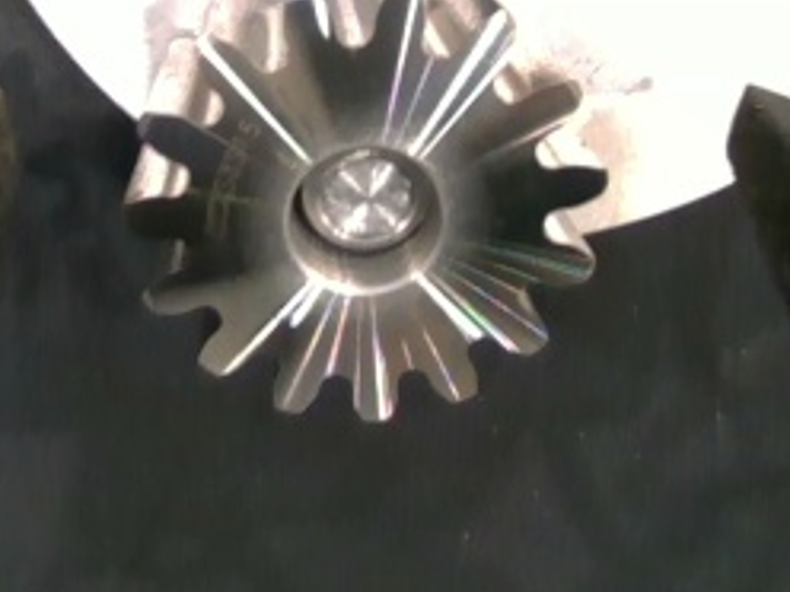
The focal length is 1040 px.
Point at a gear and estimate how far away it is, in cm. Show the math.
Position in the image: (348, 192)
Opposite edges: (148, 234), (542, 141)
Span in the image = sqrt((542 - 148)^2 + (234 - 141)^2) = 405 px
True span ≈ 4.2 cm
Distance from the camera = focal length * true span / span in the image = 1040 * 4.2 / 405 = 10.8 cm
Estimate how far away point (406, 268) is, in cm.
11.2
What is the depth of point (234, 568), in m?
0.17
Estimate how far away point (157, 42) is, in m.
0.13
